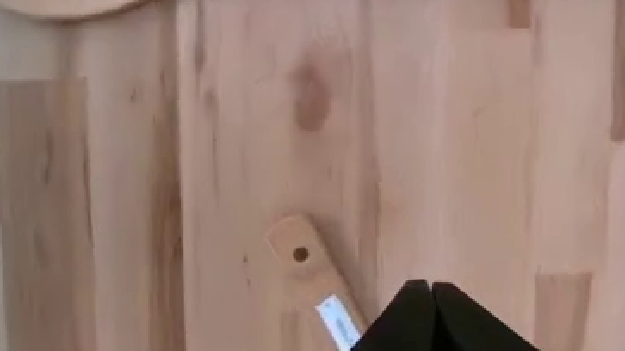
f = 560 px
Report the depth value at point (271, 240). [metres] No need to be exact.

0.28 m

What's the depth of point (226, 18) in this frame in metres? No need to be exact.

0.29 m

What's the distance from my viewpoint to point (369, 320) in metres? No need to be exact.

0.29 m

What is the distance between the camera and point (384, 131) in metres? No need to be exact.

0.28 m

